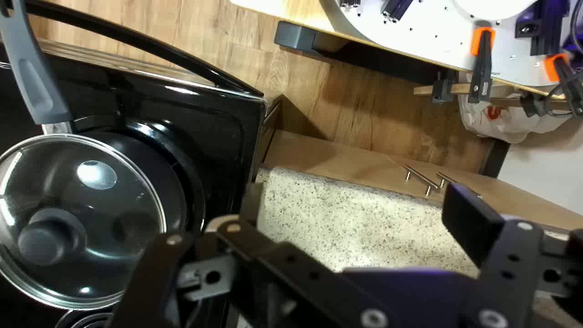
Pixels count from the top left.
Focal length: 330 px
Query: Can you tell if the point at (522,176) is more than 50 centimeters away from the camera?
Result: yes
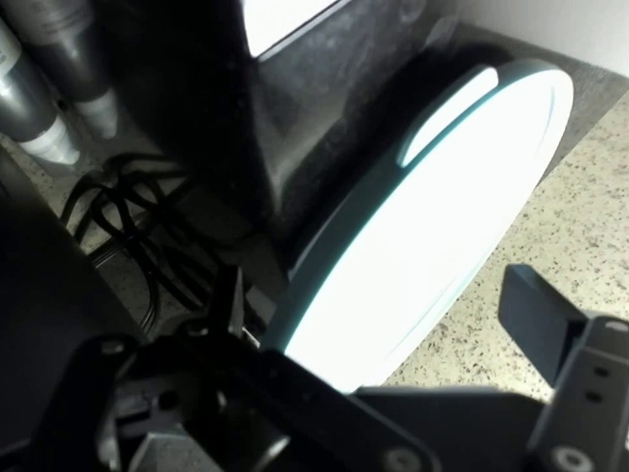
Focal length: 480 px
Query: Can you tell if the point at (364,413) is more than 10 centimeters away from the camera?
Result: no
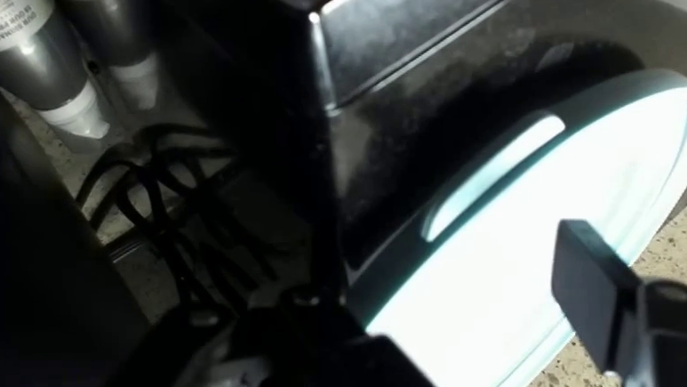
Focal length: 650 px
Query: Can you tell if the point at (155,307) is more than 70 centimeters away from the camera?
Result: no
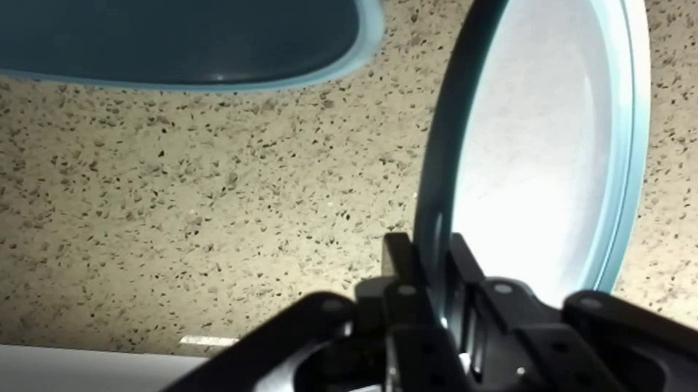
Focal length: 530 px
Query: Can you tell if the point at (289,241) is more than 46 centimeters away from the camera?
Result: no
